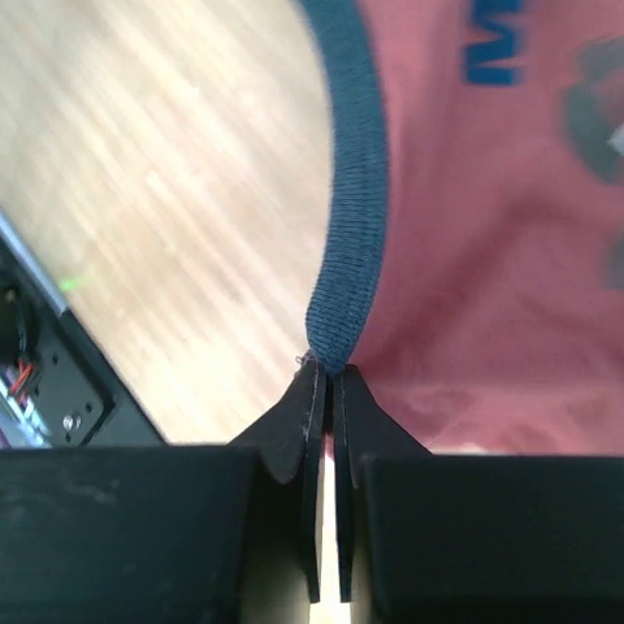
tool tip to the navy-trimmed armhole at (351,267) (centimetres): 3.2
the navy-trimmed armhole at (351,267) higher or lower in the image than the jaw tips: higher
